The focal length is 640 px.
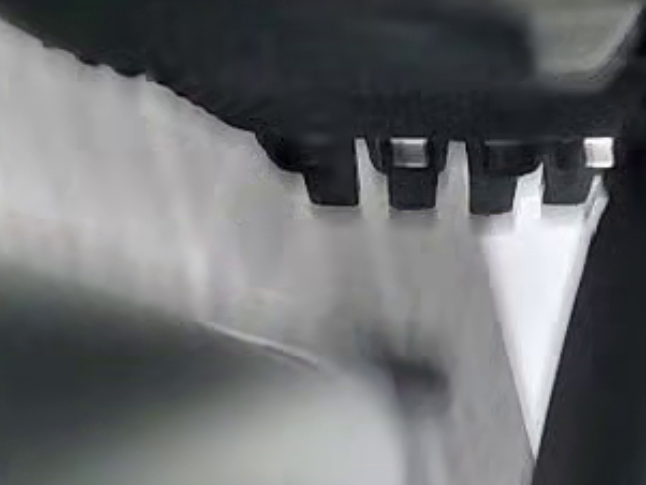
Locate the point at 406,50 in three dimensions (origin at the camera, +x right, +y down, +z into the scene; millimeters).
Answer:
(6, -14, 49)

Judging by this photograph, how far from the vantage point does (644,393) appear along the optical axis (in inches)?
1.70

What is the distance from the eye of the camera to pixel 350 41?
49mm

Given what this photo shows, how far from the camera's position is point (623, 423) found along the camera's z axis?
4.6 cm

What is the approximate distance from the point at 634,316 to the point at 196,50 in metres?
0.038

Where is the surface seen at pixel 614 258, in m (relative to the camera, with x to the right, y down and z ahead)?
(0.023, 0.001, 0.047)

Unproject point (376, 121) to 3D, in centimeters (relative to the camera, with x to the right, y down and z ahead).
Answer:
(0.5, -1.0, 5.6)

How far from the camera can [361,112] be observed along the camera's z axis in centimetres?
5.5

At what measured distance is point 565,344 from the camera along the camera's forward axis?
2.22 inches

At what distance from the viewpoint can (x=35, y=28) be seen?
2.22 inches

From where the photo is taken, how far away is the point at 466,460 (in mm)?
595

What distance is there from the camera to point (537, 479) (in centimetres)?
6.1

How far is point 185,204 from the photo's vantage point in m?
0.647
